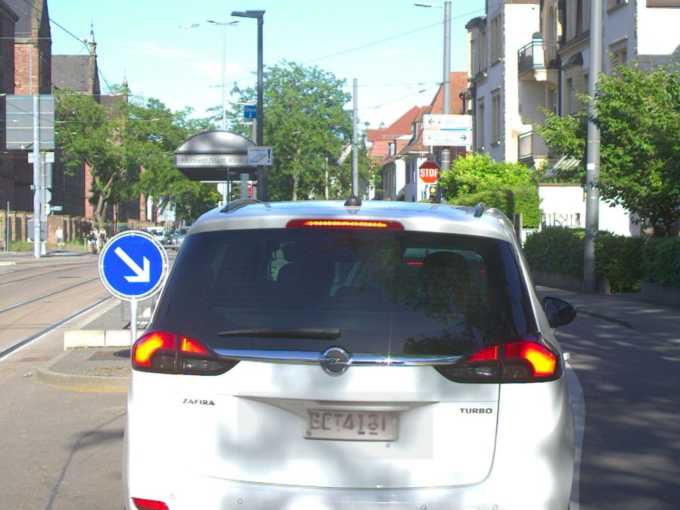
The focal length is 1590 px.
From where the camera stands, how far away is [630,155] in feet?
114

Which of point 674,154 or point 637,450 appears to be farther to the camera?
point 674,154

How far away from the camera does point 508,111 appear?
70280 millimetres

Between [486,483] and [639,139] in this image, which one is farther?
[639,139]

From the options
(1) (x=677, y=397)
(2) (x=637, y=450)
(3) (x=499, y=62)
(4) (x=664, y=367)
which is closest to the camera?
(2) (x=637, y=450)

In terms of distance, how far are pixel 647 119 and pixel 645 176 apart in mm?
1311

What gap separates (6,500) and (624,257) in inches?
1045

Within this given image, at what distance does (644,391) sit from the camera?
15.3m

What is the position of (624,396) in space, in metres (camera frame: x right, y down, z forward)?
(2.66, 1.31, 14.87)

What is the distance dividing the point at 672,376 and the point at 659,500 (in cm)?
768

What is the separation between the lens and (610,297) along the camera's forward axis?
32314mm

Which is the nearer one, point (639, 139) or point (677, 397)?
point (677, 397)

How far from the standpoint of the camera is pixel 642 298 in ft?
104

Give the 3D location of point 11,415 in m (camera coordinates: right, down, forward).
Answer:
(-2.63, 1.28, 12.69)

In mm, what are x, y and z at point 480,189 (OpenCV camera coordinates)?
(5021, -2330, 56685)

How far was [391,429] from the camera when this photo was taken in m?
5.84

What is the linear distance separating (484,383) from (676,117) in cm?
2601

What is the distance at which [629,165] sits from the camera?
34.9 m

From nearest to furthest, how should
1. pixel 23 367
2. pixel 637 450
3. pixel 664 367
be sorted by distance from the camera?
pixel 637 450 < pixel 23 367 < pixel 664 367

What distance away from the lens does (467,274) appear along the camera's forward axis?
5971mm

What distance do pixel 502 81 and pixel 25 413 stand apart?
59949 mm

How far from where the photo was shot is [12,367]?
16929 mm

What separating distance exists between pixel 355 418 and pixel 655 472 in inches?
194
